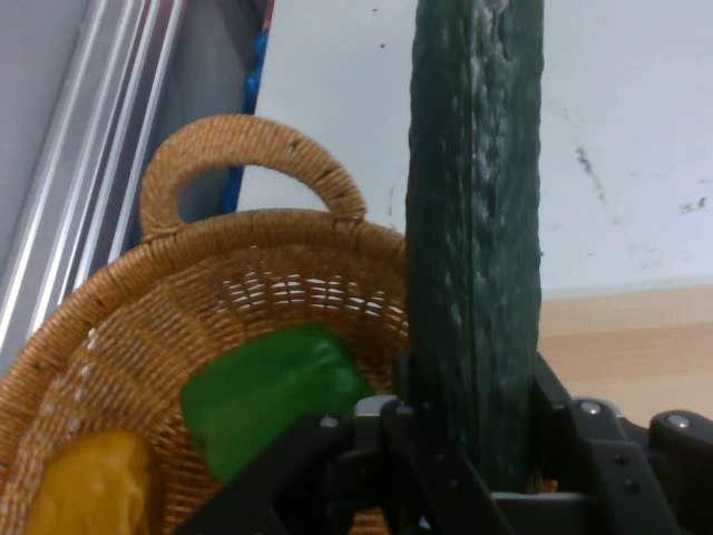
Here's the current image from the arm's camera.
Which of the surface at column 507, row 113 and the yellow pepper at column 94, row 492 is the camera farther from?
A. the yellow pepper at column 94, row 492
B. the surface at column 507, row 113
A
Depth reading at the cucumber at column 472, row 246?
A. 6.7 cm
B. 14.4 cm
B
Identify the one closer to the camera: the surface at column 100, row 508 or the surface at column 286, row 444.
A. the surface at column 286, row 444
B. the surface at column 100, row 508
A
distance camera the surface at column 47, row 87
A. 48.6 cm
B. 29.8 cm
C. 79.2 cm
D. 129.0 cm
A
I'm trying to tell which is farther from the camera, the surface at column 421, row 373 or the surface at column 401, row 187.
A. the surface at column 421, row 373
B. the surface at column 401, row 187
B
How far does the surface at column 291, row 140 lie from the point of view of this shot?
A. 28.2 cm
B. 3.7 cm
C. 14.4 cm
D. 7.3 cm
A
